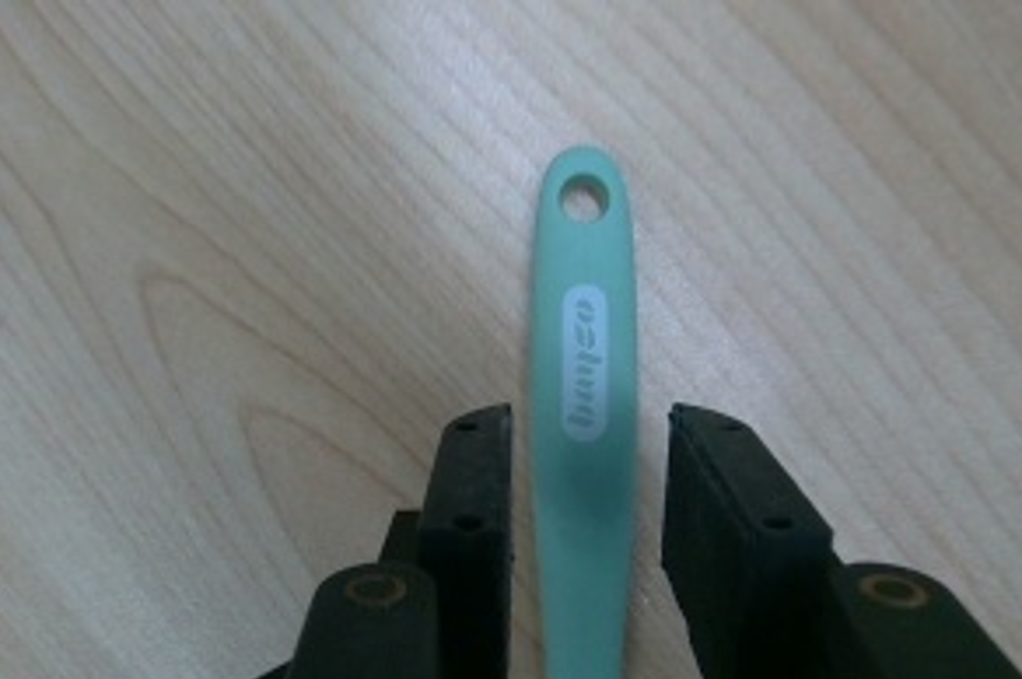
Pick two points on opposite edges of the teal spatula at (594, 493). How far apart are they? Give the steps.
True size ≈ 1.4 cm
Opposite edges: (533, 493), (635, 493)
Size in pixels = 635 − 533 = 102 px
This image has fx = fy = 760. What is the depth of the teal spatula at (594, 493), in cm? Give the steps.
Distance from the camera = focal length × true size / size in pixels = 760 × 1.4 / 102 = 10.4 cm
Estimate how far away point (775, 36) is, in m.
0.125
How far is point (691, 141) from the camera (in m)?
0.126
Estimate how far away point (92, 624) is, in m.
0.132
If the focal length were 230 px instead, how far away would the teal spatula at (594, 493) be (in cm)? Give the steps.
Distance from the camera = focal length × true size / size in pixels = 230 × 1.4 / 102 = 3.2 cm
